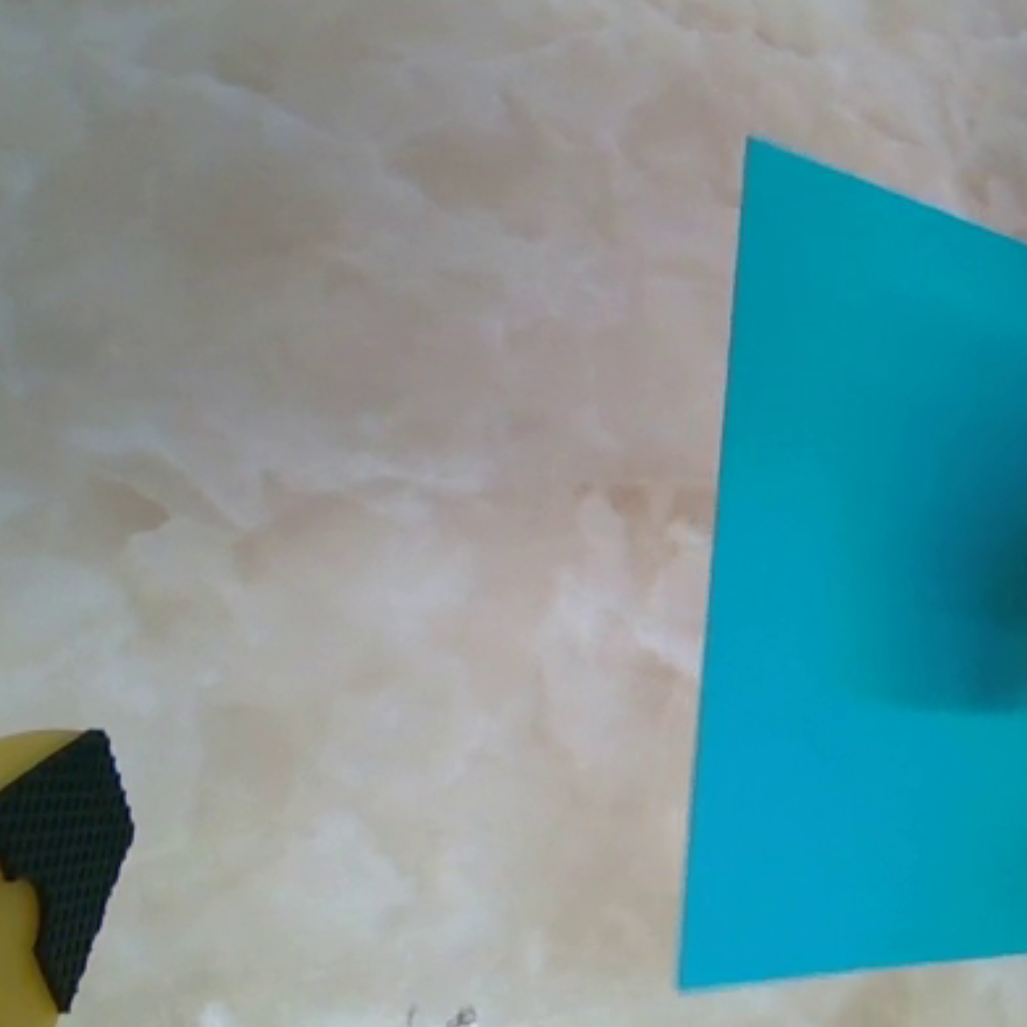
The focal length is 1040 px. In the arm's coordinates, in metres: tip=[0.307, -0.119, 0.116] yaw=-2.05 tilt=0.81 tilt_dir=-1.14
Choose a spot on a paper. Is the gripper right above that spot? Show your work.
Paper: at (960, 481)
Where the gripper would land: (301, 684)
Gap right in the image ≈ 0.168 m
Gap up in the image ≈ 0.045 m
Image right, in the arm's axes = (cos(yaw), sin(yaw)) = (cos(-2.05), sin(-2.05)) = (-0.461, -0.887)
Image up, in the arm's axes = (-sin(yaw), cos(yaw)) = (0.887, -0.461)
Move = gap right × image right + gap up × image up = 0.168 × (-0.461, -0.887) + 0.045 × (0.887, -0.461) = (-0.038, -0.170) m
New position = tip + move = (0.307, -0.119) + (-0.038, -0.170) = (0.269, -0.289) m
Length of the move = √((-0.038)² + (-0.170)²) = 0.174 m
Lined up (within 0.02 m)? 0.174 ≥ 0.02, so no
